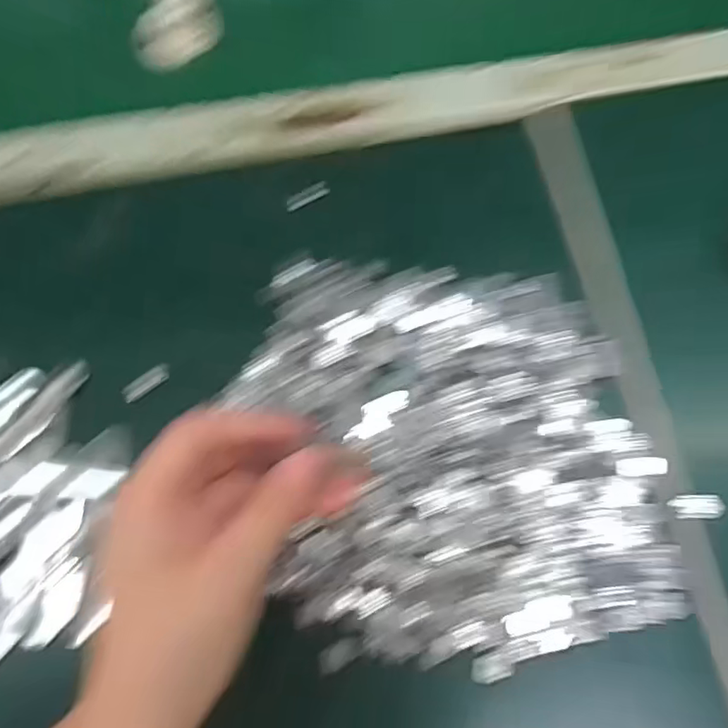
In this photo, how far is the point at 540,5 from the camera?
0.89 meters

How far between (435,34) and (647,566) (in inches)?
37.23

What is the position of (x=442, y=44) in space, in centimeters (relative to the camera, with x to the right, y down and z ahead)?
(13.6, -55.2, 95.9)

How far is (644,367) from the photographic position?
0.30 m

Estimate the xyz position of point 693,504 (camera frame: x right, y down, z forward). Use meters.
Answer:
(0.169, 0.072, 0.284)

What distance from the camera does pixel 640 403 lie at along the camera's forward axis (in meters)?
0.30

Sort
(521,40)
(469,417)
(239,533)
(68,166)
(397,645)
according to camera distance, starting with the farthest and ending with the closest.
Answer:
(521,40) > (68,166) > (469,417) > (397,645) > (239,533)

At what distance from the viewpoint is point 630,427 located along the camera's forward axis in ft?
0.97

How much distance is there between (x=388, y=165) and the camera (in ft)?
1.21

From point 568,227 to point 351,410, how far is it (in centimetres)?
17.3

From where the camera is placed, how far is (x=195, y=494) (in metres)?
0.21

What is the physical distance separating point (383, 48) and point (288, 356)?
0.84 meters

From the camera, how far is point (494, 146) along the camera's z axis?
1.201 feet

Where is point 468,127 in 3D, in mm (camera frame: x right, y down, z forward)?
(69, -155, 364)

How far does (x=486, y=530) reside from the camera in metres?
0.28

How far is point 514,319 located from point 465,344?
0.03m

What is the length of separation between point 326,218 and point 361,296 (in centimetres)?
7.1

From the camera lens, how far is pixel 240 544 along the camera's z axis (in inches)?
7.82

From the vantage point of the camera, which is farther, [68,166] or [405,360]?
[68,166]

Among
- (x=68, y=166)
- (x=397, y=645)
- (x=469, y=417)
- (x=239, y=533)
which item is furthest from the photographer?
(x=68, y=166)

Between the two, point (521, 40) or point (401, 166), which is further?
point (521, 40)

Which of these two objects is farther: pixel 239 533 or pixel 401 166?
pixel 401 166

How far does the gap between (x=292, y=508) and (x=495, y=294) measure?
178mm
